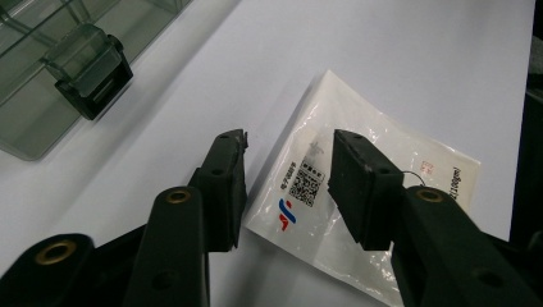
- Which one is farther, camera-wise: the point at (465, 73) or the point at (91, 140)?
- The more distant is the point at (465, 73).
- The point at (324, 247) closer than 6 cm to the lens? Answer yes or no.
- No
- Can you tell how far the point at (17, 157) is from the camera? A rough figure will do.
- Close to 11 cm.
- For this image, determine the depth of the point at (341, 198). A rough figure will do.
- Approximately 9 cm.
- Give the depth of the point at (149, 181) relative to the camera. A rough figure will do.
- Estimated at 11 cm.
